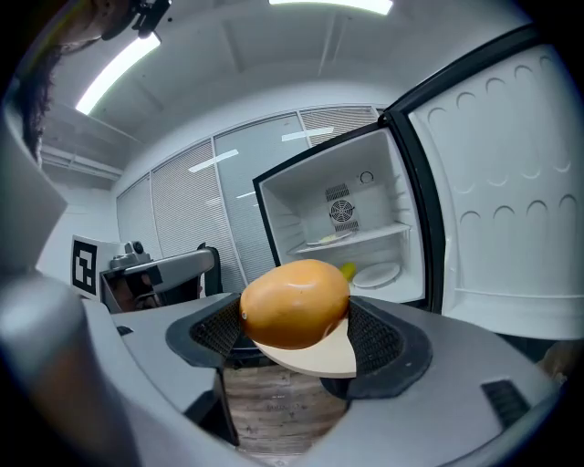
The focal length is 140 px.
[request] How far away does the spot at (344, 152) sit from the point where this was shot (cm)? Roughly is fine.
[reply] 31 centimetres
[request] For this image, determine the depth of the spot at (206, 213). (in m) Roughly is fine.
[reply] 1.40 metres
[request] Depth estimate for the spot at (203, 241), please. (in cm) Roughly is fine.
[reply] 141 centimetres
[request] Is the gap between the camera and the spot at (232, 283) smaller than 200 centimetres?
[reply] Yep
